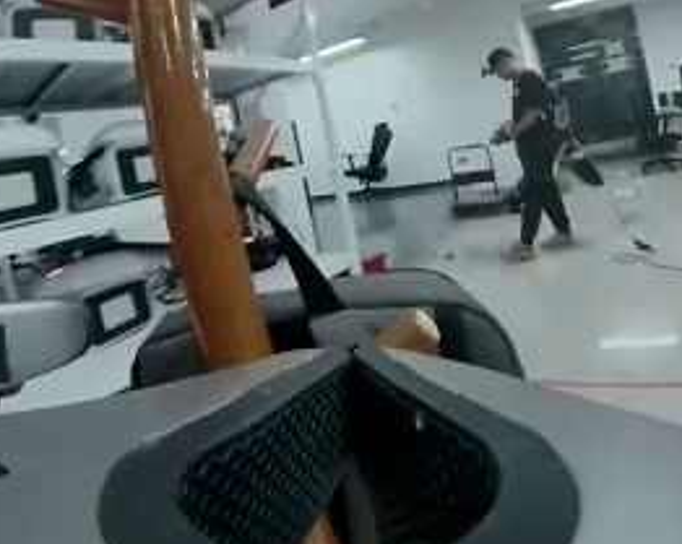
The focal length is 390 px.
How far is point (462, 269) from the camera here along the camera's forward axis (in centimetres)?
290.3

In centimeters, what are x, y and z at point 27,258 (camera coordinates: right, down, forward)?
(-376.0, 5.1, 409.8)

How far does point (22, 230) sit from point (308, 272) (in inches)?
34.26

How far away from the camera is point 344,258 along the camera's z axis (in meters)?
1.691

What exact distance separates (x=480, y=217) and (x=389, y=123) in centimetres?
172.3

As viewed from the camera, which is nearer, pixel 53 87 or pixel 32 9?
pixel 32 9

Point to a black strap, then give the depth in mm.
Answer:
(311, 282), 208 mm

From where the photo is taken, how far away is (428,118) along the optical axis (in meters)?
4.501

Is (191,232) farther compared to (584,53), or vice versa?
(584,53)

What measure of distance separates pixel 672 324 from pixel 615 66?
3924 millimetres

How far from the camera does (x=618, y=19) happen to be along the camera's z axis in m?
3.454

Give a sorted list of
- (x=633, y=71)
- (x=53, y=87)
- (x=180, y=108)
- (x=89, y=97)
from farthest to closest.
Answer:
1. (x=633, y=71)
2. (x=89, y=97)
3. (x=53, y=87)
4. (x=180, y=108)

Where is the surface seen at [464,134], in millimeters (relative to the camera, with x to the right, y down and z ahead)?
(1506, -1608, 4375)

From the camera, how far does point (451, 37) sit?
3.936 meters

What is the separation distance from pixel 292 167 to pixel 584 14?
15.311 feet

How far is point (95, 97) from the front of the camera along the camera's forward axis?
1.166 meters

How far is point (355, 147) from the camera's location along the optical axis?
5145mm

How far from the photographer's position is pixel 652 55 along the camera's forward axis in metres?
3.510
